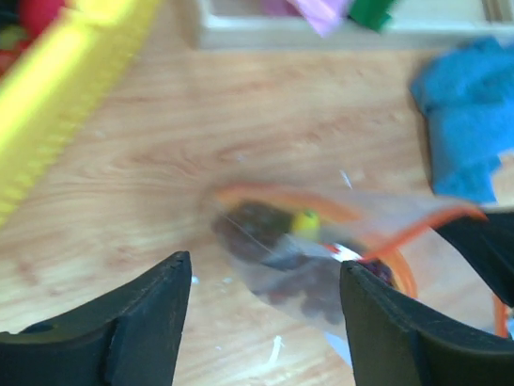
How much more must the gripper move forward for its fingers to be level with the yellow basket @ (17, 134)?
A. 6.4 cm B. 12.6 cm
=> A
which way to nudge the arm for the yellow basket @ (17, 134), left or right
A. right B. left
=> B
